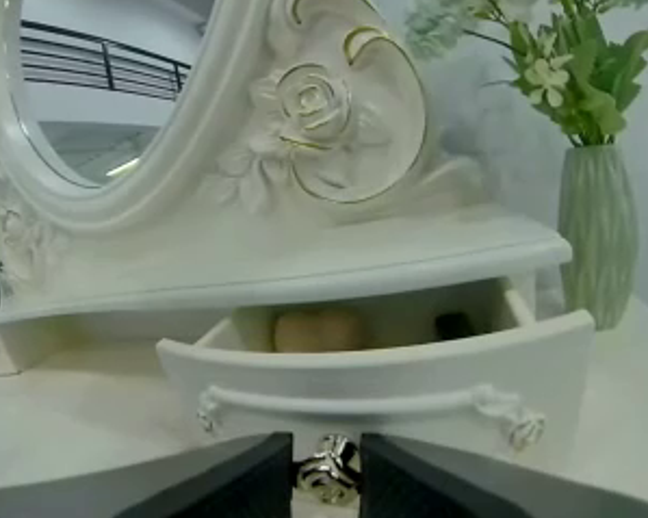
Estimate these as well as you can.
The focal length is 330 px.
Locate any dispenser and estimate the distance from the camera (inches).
not visible
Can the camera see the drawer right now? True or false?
true
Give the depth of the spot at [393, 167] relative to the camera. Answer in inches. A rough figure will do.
9
